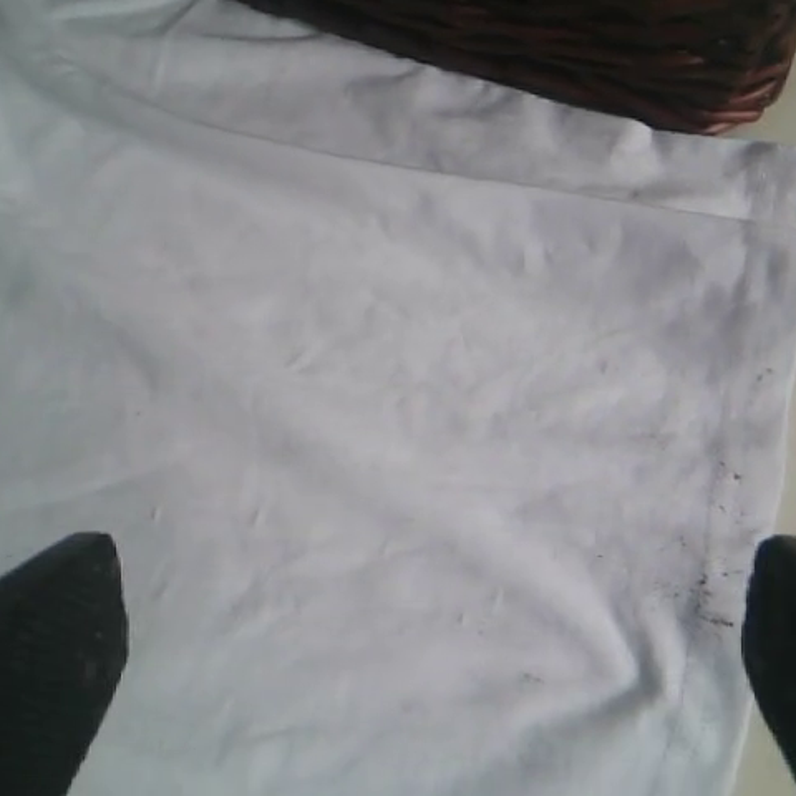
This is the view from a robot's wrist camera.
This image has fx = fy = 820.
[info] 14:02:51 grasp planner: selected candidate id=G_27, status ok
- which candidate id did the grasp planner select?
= G_27
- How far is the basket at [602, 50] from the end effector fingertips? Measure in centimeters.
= 24.9
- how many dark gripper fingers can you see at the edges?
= two
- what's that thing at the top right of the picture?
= it's a dark brown woven basket.
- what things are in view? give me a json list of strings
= ["white cloth", "brown woven basket", "gripper fingers"]
